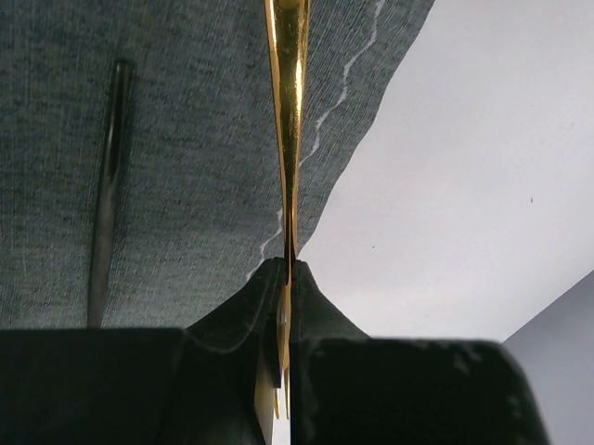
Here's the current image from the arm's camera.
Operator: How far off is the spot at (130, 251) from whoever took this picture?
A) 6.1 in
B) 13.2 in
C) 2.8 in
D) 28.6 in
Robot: A)
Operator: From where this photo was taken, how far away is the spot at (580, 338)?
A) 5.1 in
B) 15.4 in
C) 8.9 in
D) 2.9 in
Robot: B)
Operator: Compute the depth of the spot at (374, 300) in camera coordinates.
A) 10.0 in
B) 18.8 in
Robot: A)
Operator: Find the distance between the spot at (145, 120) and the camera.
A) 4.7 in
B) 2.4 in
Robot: A)
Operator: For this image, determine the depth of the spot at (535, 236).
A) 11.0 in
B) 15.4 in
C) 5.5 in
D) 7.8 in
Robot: A)
